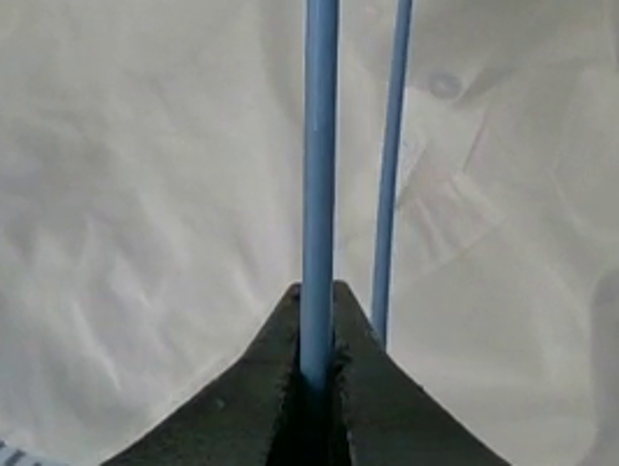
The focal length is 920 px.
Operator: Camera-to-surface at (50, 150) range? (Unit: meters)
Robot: About 0.444 meters
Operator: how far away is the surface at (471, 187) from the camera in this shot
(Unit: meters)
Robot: About 0.375 meters
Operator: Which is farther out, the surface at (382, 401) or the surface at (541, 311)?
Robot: The surface at (541, 311)
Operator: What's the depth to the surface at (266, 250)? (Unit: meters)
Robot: About 0.405 meters
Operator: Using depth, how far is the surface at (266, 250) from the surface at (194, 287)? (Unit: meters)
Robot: About 0.039 meters
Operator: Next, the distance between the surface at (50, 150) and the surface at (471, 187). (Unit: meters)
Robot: About 0.206 meters
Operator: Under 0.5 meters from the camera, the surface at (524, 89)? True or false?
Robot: True
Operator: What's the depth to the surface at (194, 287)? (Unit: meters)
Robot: About 0.416 meters
